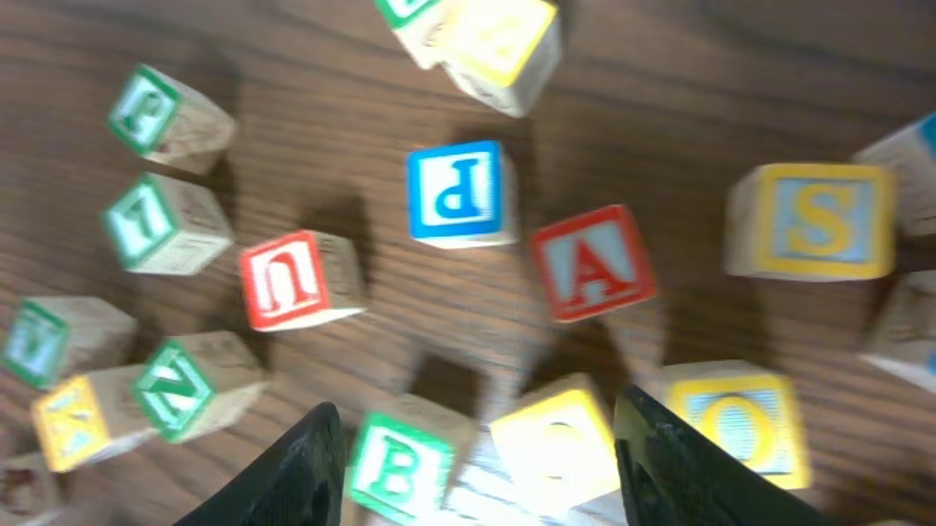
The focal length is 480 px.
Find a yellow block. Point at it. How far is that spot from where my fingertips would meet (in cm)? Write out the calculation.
Where the fingertips would meet: pixel (462, 435), depth: about 9.5 cm
Yellow block: pixel (66, 411), depth: about 18.9 cm
Ahead = object depth - fingertip depth = 18.9 - 9.5 = 9.4 cm
Right of the fingertips: about -16.0 cm
Down from the fingertips: about 2.6 cm
Distance = sqrt(ahead^2 + right^2 + down^2) = sqrt(9.4^2 + (-16.0)^2 + 2.6^2) = 18.7 cm
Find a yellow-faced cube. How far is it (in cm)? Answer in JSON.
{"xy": [729, 396], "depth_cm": 12.8}
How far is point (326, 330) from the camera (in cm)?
19.5
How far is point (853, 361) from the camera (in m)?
0.15
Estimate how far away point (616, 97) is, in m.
0.17
